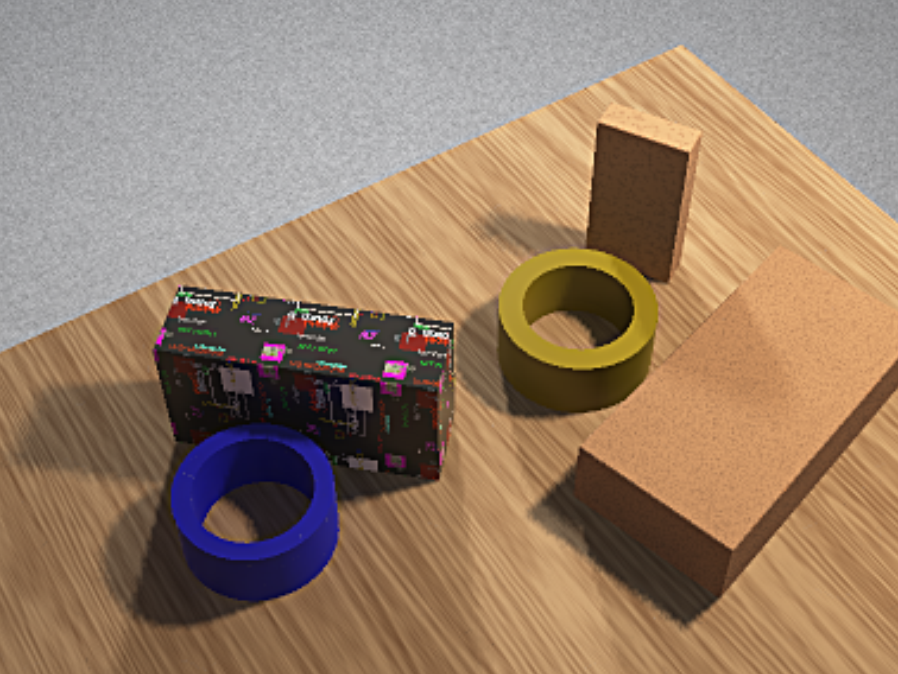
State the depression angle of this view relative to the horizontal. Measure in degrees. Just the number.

50

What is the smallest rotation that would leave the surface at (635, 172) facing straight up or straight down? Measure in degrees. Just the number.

90

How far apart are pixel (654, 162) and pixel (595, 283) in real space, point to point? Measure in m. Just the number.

0.097

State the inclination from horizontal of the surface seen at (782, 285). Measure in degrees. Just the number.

0

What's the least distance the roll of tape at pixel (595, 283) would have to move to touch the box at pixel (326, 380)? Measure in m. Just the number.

0.047

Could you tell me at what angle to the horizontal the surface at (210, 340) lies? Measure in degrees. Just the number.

0

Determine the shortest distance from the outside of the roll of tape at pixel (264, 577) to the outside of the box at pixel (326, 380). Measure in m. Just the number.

0.008

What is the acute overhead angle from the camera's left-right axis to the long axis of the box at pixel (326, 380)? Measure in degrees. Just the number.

10

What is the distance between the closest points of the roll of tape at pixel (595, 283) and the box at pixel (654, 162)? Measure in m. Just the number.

0.035

